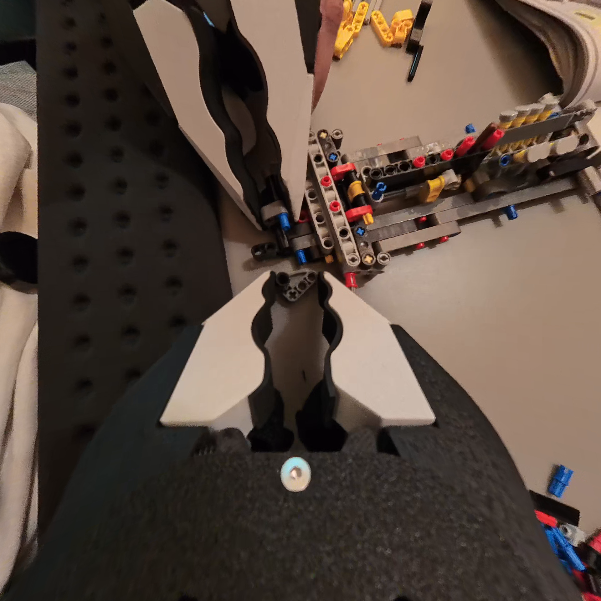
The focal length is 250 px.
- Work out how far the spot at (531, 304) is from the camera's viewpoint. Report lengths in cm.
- about 15.6cm
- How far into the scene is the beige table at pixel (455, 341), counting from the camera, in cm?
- about 15.1cm
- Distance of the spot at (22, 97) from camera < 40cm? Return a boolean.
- false
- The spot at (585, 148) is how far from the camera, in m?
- about 0.144m
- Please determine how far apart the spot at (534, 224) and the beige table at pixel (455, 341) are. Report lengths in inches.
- about 3.9in
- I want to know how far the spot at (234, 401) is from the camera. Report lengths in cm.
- about 6.7cm
